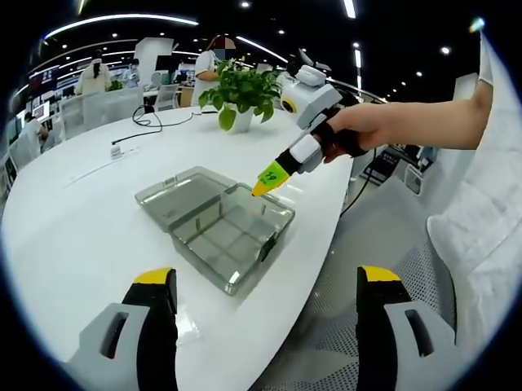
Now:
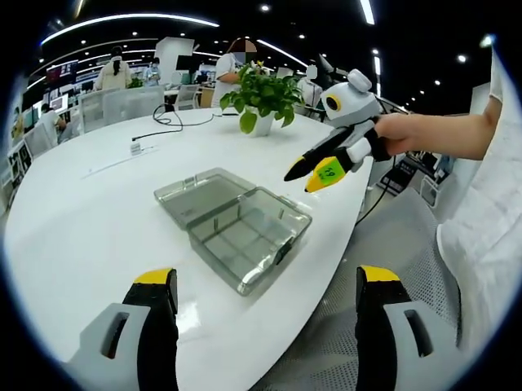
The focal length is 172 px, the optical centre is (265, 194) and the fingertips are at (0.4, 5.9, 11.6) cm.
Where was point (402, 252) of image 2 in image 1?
[390, 242]
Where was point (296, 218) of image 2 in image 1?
[279, 213]
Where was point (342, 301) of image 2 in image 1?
[335, 294]
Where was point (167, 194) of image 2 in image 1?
[149, 197]
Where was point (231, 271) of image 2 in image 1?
[216, 271]
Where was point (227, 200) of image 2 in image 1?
[208, 199]
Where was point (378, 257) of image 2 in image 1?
[366, 247]
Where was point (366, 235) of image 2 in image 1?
[352, 225]
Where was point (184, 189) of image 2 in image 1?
[165, 190]
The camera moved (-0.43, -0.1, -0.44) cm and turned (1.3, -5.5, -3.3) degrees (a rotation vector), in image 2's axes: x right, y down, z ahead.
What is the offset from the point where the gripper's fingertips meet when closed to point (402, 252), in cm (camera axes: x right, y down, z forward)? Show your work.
Match in image 1: (390, 242)
Lens distortion: too large to triangulate
Depth ~ 18.0 cm
Right of the camera ~ 20.0 cm
Down from the camera ~ 8.5 cm
From the fingertips = (right, down, depth) - fingertips = (20.0, 8.5, 18.0) - (0.4, 5.9, 11.6) = (19.6, 2.6, 6.4) cm
If I closed now, would that point be between the fingertips? no
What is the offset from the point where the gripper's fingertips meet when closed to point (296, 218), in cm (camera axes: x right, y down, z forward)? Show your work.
Match in image 1: (279, 213)
Lens distortion: small
Corrected for the turn = (279, 213) rotated by (-1.3, 5.5, 3.3) degrees = (295, 218)
Parallax in x = 295 - 296 = -1 px, too small to triangulate
Depth ~ 28.8 cm
Right of the camera = (x - centre x) * depth / focal length = (296 - 265) * 28.8 / 172 = 5.2 cm
Down from the camera = (y - centre y) * depth / focal length = (218 - 194) * 28.8 / 172 = 4.0 cm
From the fingertips = (right, down, depth) - fingertips = (5.2, 4.0, 28.8) - (0.4, 5.9, 11.6) = (4.8, -1.9, 17.2) cm
If I closed now, would that point be between the fingertips? no
